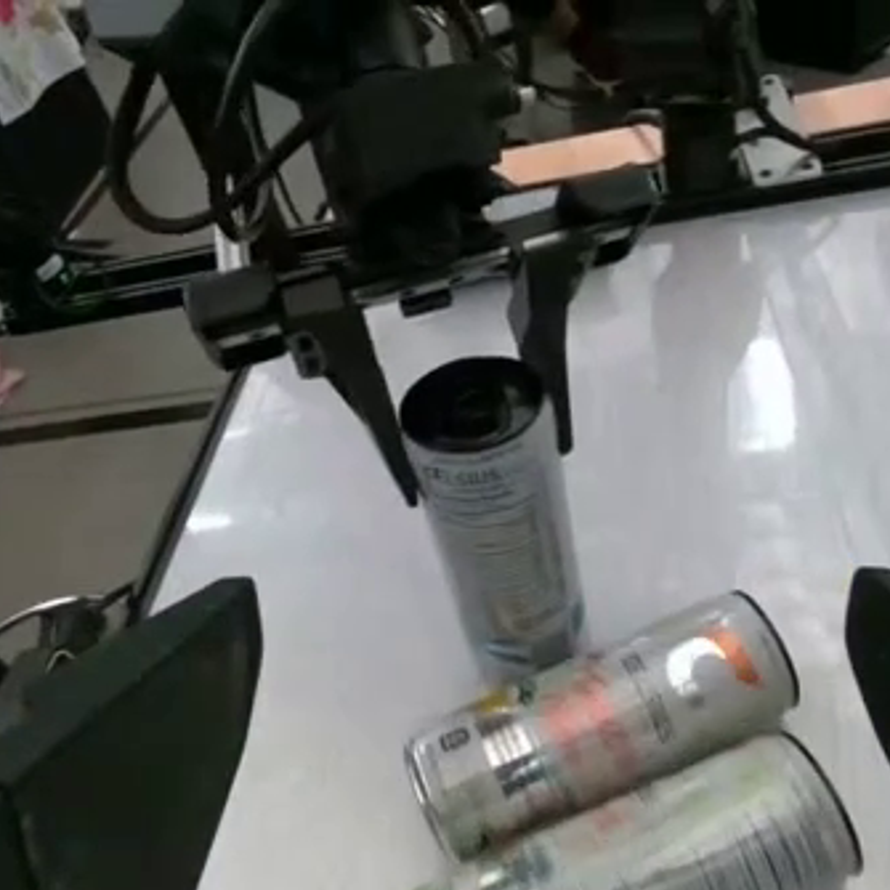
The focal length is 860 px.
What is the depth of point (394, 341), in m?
0.646
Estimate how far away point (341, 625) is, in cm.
46.7
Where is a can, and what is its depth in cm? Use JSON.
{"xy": [471, 410], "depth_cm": 31.3}
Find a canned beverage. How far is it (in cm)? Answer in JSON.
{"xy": [607, 721], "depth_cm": 32.7}
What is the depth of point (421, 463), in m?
0.311
